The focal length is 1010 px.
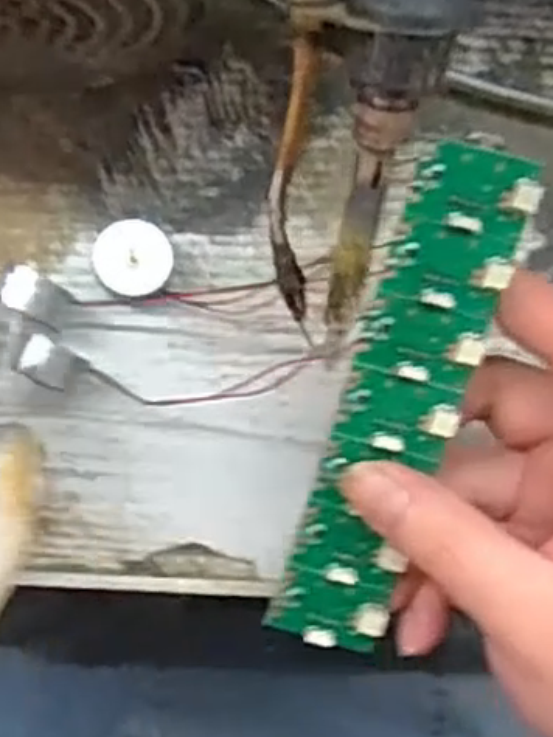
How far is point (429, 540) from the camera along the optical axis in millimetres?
263

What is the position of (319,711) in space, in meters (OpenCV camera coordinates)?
(0.018, 0.150, 0.433)

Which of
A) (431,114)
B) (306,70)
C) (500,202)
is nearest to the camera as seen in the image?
(306,70)

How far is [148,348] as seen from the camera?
320 mm

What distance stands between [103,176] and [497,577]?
0.557 ft

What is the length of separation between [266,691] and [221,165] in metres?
0.23

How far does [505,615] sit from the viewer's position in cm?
25.8

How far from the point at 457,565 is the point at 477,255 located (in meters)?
0.08

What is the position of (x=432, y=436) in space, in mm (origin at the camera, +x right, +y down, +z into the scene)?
(41, 19, 278)

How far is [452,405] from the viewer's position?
27.6 cm

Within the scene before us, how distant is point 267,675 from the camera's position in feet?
1.43

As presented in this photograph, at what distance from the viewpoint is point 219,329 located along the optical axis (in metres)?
0.32

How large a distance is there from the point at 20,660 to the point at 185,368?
0.18 metres

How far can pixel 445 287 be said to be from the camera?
27.2 cm

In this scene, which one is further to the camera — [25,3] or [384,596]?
[384,596]

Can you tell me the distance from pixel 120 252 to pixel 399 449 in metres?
0.10

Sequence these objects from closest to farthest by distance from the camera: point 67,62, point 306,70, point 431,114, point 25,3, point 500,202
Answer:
point 306,70, point 25,3, point 500,202, point 67,62, point 431,114

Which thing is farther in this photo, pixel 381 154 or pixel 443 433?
pixel 443 433

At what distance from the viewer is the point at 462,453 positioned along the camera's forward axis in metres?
0.30

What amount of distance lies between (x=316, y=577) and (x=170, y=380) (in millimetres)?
80

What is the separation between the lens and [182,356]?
32.1 cm

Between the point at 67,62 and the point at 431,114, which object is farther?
the point at 431,114

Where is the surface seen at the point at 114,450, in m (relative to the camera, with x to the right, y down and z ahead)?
(-0.052, 0.027, 0.318)
